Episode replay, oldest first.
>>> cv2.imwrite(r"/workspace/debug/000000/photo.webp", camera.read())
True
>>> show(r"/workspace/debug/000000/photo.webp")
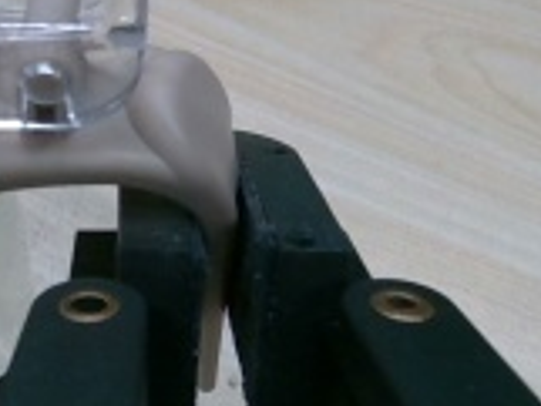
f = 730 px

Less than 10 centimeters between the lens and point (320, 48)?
Nope

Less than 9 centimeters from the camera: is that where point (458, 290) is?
Nope

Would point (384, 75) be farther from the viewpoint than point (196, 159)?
Yep

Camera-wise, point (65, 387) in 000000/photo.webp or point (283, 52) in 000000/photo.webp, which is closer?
Point (65, 387) in 000000/photo.webp

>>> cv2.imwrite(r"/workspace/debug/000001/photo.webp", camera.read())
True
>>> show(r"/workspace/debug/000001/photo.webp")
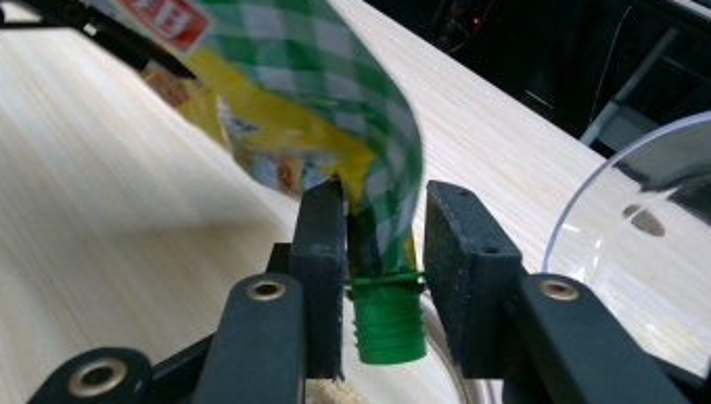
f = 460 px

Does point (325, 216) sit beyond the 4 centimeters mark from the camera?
Yep

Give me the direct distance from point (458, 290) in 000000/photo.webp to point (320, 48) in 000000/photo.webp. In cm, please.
7.9 centimeters

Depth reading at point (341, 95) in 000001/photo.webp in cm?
9.9 centimeters

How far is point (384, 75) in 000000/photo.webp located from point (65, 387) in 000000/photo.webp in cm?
17.2 centimeters

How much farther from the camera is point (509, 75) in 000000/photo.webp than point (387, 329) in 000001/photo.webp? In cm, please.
12.5 centimeters

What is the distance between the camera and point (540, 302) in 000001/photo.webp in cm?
6.9 centimeters

